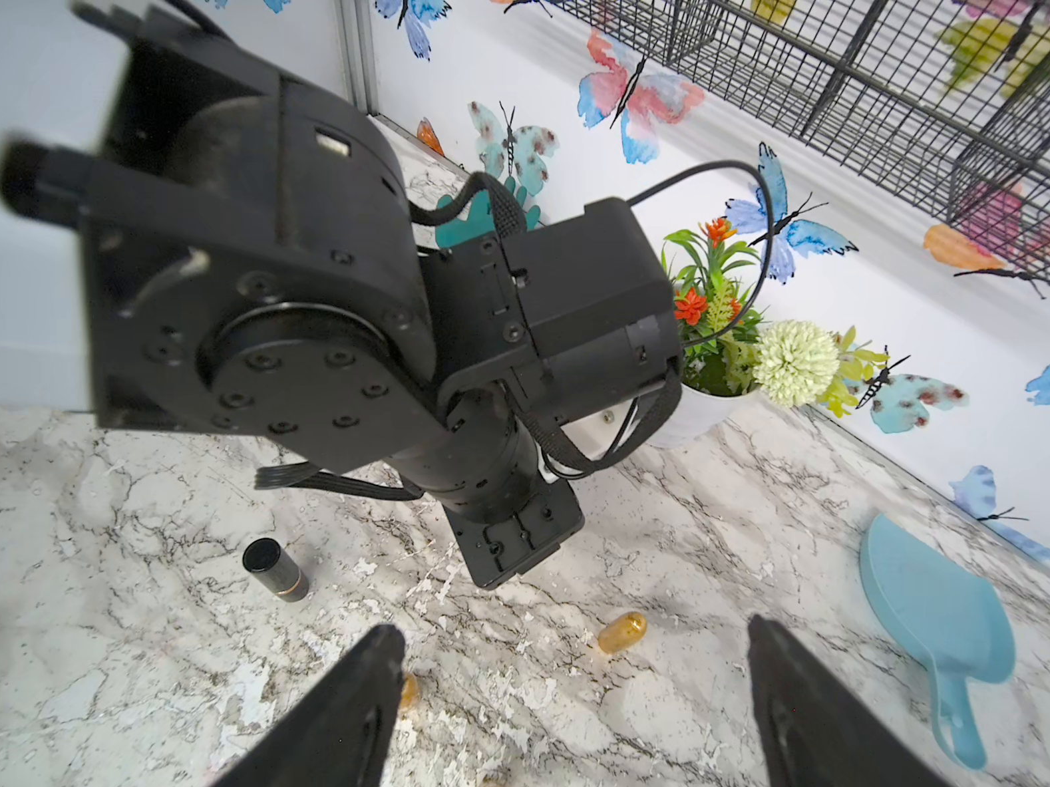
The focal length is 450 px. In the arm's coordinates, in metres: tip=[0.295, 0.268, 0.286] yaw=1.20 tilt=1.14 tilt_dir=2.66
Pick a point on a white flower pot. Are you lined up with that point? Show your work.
White flower pot: pixel (700, 411)
Going straight down, the gripper lands at: (473, 733)
Gap right in the picture ≈ 0.160 m
Gap up in the picture ≈ 0.210 m
Picture right, in the arm's axes = (cos(yaw), sin(yaw)) = (cos(1.20), sin(1.20)) = (0.362, 0.932)
Picture up, in the arm's axes = (-sin(yaw), cos(yaw)) = (-0.932, 0.362)
Move = gap right * picture right + gap up * picture up = 0.160 * (0.362, 0.932) + 0.210 * (-0.932, 0.362) = (-0.138, 0.225) m
Goal = tip + move = (0.295, 0.268) + (-0.138, 0.225) = (0.157, 0.493) m
Length of the move = sqrt((-0.138)^2 + 0.225^2) = 0.264 m
Lined up (within 0.02 m)? 0.264 >= 0.02, so no
